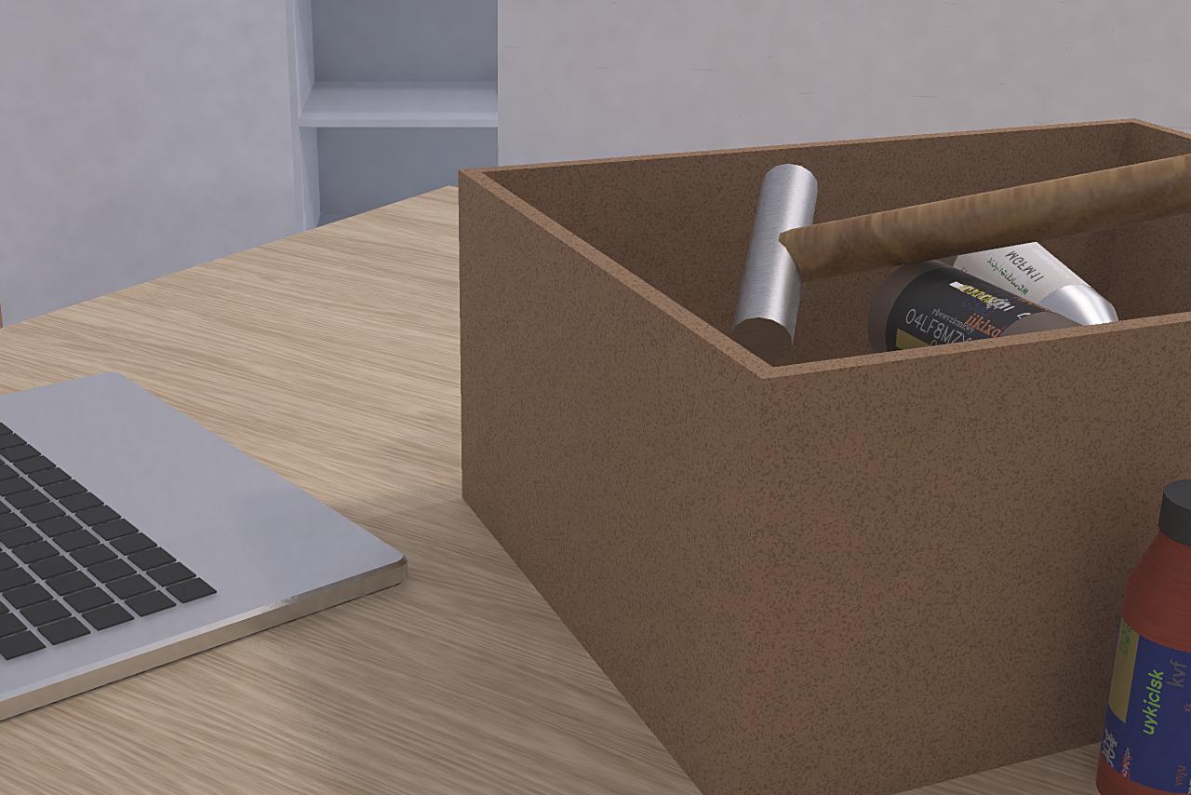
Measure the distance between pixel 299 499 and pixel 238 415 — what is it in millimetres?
150

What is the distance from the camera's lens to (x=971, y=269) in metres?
0.80

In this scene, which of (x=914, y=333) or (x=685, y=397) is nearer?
(x=685, y=397)

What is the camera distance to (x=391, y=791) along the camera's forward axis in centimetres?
58.2

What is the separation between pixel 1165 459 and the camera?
0.58 metres

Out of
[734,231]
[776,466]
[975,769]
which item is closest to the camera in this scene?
[776,466]

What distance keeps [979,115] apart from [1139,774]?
780 mm

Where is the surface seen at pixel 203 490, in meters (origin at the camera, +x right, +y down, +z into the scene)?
(-0.194, 0.046, 0.793)

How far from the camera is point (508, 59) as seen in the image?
4.840ft

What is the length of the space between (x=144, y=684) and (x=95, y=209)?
2513 millimetres

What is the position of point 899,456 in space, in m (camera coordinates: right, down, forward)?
(0.101, 0.020, 0.533)

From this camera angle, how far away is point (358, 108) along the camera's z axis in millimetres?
2052

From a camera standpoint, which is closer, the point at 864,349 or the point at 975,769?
the point at 975,769

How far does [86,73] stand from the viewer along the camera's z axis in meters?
2.91

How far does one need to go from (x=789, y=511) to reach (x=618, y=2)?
0.95m

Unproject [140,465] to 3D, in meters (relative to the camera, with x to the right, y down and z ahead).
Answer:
(-0.232, 0.035, 0.819)

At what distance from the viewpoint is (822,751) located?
1.854ft

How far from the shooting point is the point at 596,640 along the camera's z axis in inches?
26.18

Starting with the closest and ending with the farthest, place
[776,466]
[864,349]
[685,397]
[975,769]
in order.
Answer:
[776,466] → [685,397] → [975,769] → [864,349]

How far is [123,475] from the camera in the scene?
2.652ft

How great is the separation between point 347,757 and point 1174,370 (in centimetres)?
33.3

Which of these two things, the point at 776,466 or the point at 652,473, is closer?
the point at 776,466

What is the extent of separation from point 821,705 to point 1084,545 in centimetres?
11.4
